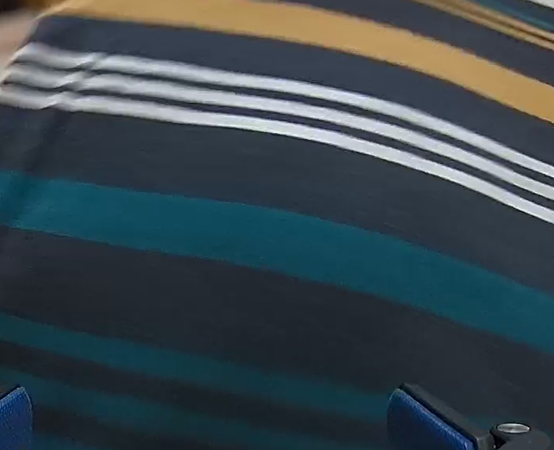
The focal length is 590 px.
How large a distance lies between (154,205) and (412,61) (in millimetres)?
159

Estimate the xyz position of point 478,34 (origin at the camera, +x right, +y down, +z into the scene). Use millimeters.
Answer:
(121, -113, 324)

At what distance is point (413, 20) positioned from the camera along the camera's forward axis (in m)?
0.323

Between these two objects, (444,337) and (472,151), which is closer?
(444,337)

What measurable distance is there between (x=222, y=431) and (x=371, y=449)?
0.062 metres

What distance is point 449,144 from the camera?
289 mm

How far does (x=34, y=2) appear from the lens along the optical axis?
330 millimetres

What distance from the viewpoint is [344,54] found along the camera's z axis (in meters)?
0.307

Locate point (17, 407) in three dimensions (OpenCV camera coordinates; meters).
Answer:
(-0.055, 0.039, 0.113)

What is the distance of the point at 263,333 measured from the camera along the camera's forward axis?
0.799ft

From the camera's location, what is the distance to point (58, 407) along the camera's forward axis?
0.232m

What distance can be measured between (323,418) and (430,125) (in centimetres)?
15.4

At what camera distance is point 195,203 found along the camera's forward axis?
0.264 meters

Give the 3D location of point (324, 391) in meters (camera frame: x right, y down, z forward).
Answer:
(0.021, 0.068, 0.237)

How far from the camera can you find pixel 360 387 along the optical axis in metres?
0.238

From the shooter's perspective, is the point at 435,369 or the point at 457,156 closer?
the point at 435,369

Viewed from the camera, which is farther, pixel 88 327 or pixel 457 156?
pixel 457 156

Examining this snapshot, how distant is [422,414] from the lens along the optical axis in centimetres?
11.7

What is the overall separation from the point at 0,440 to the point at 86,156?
190 mm

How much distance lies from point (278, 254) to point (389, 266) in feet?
0.162

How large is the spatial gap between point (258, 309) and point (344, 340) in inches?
1.52
